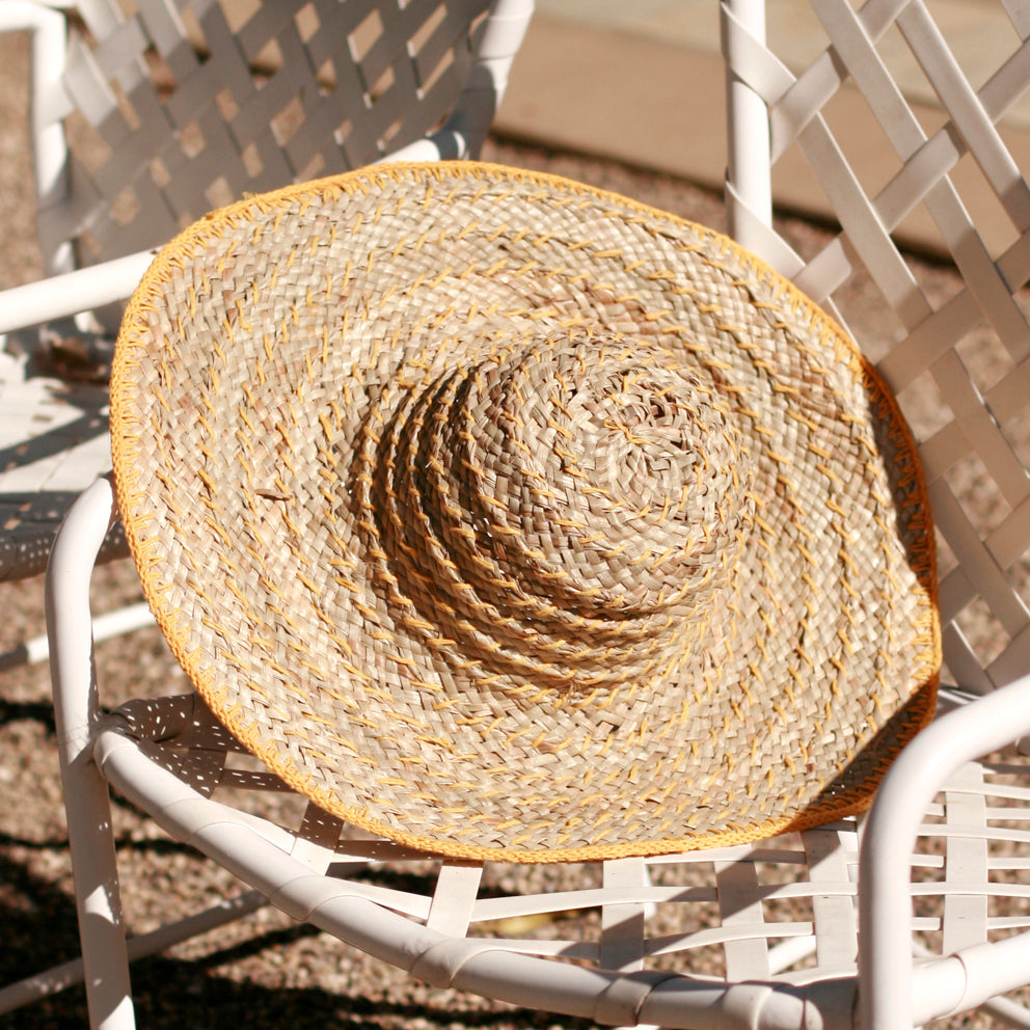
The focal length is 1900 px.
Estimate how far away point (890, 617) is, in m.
1.02
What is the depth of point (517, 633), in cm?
94.9
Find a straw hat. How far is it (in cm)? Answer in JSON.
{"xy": [522, 518], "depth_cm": 92.1}
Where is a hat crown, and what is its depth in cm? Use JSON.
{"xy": [566, 507], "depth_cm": 91.9}
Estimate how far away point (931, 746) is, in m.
0.77
